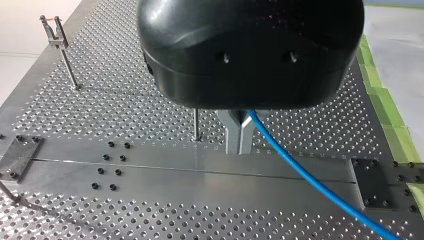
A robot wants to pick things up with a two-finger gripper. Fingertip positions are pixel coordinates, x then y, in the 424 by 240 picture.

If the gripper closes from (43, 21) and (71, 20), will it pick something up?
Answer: No

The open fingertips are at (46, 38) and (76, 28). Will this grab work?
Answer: Yes

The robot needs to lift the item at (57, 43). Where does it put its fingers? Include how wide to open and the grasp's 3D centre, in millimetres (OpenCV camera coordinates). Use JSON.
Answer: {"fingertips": [[38, 27], [69, 32]], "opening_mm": 65, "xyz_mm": [-302, -182, 574]}

